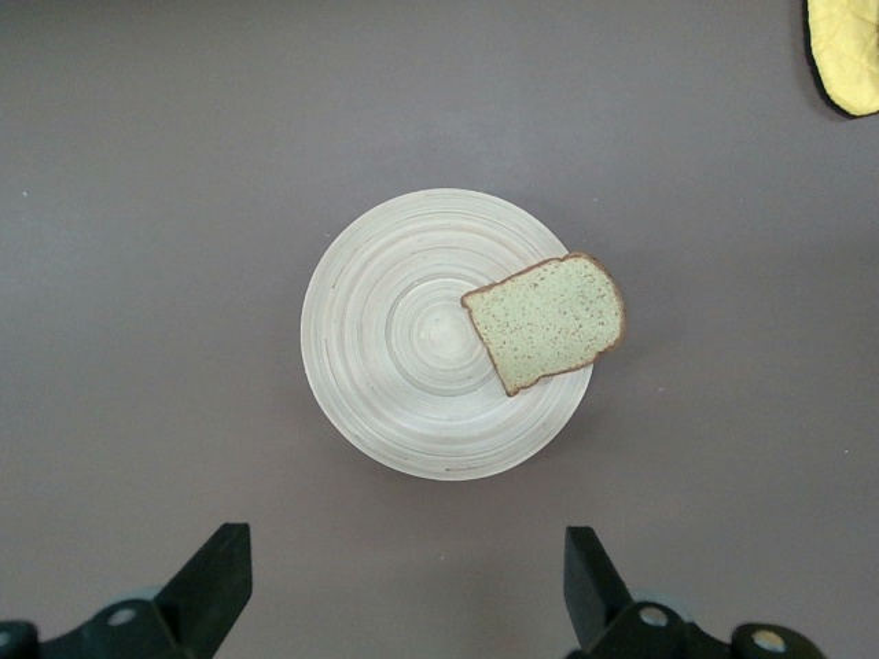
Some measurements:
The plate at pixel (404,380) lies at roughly 22.8 inches from the camera.
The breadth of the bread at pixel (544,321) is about 5.6 inches.
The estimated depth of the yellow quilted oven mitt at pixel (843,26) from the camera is 19.3 inches.
